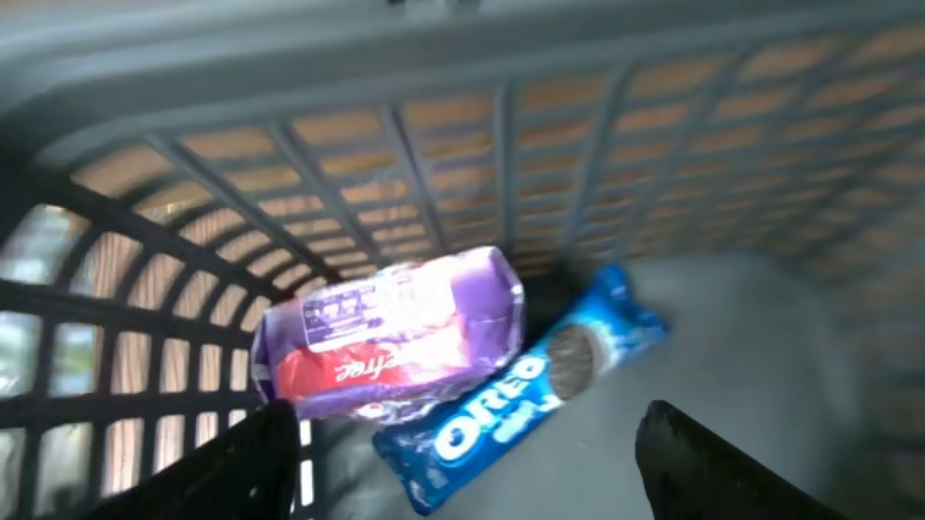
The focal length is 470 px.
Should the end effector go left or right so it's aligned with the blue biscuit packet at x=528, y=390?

Right.

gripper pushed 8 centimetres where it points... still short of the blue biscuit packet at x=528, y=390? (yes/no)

Yes.

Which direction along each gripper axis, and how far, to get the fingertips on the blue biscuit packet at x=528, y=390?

Right by 3.9 centimetres, then down by 13.1 centimetres, then forward by 15.9 centimetres.

